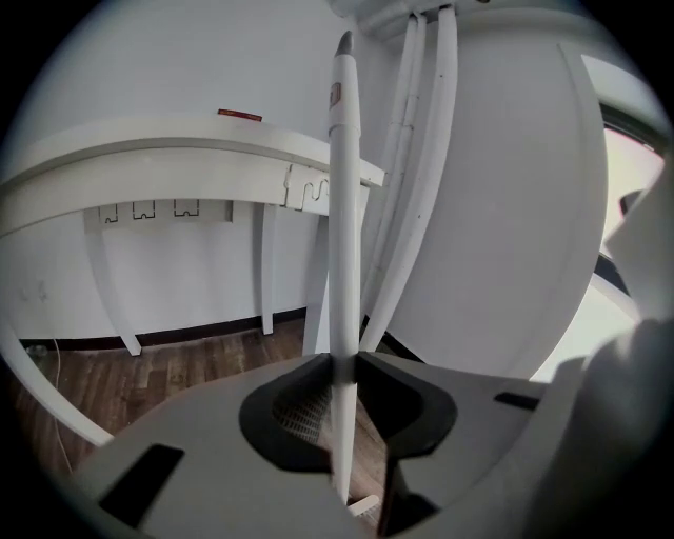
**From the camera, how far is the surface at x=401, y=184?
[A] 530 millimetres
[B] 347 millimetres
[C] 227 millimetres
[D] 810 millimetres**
[A] 530 millimetres

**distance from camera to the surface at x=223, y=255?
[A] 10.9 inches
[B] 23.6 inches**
[B] 23.6 inches

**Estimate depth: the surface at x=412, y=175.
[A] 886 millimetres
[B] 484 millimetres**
[B] 484 millimetres

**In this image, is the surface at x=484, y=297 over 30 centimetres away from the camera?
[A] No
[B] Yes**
[B] Yes

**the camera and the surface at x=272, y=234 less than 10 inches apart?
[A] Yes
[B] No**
[B] No

